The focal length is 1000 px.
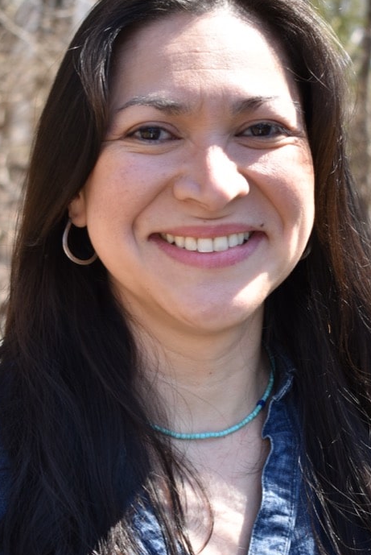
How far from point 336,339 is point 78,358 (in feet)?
1.81

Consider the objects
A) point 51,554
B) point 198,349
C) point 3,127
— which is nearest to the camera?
point 51,554

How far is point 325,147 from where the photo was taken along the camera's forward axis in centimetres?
185

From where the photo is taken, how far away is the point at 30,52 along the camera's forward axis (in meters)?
10.4

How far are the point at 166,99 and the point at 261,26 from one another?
276 millimetres

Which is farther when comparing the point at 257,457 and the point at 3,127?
the point at 3,127

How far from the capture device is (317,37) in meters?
1.85

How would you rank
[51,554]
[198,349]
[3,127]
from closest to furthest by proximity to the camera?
[51,554], [198,349], [3,127]

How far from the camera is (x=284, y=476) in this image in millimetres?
1793

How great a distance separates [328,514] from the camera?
177 centimetres

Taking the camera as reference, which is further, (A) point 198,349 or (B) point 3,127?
(B) point 3,127

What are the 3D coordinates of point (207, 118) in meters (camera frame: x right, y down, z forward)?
(0.04, -0.26, 1.65)

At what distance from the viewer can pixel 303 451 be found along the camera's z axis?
184 centimetres

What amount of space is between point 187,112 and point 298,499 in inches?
27.7

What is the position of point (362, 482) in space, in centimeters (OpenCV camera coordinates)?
(32, 37, 181)

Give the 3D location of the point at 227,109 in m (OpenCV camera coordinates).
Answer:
(0.07, -0.27, 1.66)

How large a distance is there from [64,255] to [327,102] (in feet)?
1.83

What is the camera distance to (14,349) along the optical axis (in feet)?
5.85

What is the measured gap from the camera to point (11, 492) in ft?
5.12

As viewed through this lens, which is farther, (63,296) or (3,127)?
(3,127)

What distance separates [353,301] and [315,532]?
50 centimetres

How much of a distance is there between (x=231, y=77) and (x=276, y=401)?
618 millimetres

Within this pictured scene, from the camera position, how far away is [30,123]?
10.9 meters
